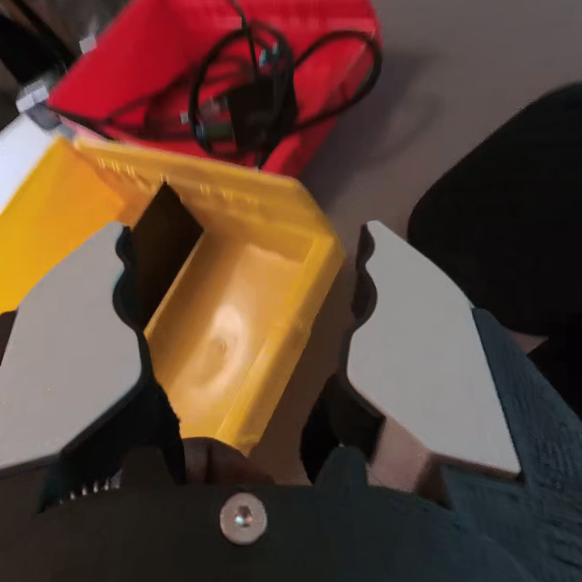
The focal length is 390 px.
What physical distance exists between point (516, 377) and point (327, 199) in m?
0.28

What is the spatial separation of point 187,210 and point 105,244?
24.2 cm

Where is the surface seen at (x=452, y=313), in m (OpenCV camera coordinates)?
(0.035, 0.004, 0.092)

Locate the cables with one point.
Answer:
(235,88)

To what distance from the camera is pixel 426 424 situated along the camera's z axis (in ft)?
0.23

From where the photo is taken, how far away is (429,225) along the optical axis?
0.923ft

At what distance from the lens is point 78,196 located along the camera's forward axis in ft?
1.22

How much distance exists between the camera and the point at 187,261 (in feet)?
1.18

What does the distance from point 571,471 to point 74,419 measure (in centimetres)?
7.8

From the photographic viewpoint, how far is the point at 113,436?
0.07m

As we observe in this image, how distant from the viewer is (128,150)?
294mm

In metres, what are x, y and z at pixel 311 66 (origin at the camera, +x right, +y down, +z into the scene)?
(0.020, -0.243, 0.396)

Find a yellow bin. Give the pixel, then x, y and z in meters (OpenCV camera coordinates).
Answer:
(225, 314), at (-0.057, 0.016, 0.327)

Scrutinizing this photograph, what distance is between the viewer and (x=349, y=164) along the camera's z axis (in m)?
0.34

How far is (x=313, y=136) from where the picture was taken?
331 millimetres

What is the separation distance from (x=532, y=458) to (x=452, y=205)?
24.2cm
